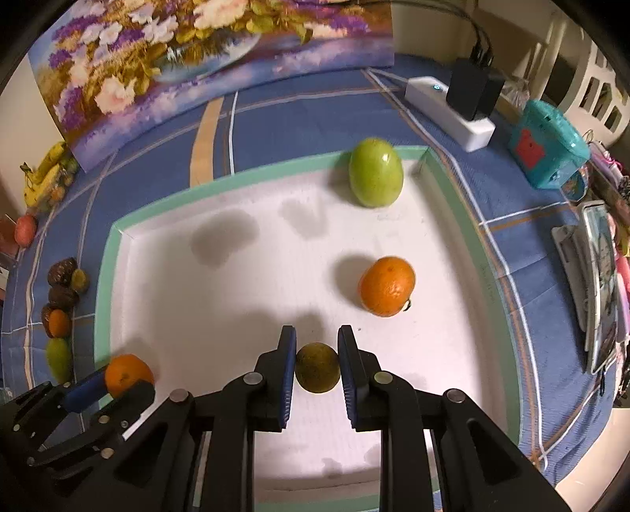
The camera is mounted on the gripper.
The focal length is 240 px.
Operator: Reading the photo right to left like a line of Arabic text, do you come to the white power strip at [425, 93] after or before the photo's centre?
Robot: before
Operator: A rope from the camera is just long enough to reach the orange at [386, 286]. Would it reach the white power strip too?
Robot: no
